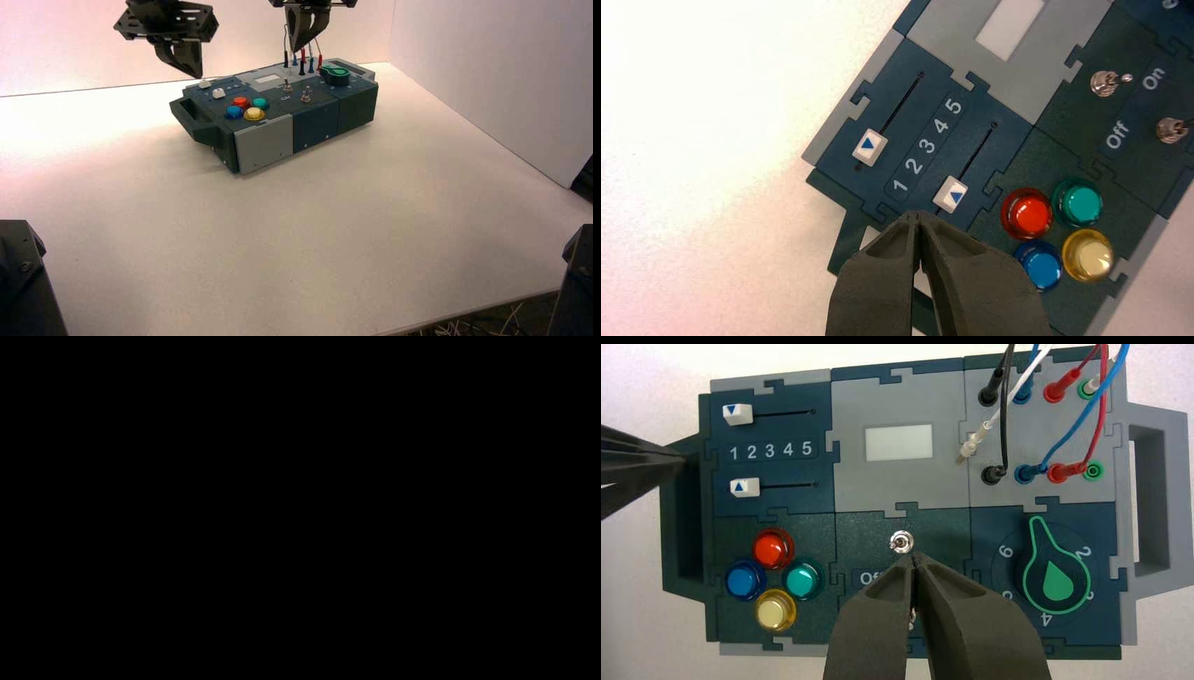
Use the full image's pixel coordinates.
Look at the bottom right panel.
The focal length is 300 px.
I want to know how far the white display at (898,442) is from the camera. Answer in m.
0.227
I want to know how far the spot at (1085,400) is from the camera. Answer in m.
0.211
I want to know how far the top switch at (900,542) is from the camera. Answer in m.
0.226
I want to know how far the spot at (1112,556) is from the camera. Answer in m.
0.209
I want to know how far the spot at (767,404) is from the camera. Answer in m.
0.239
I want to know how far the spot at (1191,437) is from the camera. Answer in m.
0.239
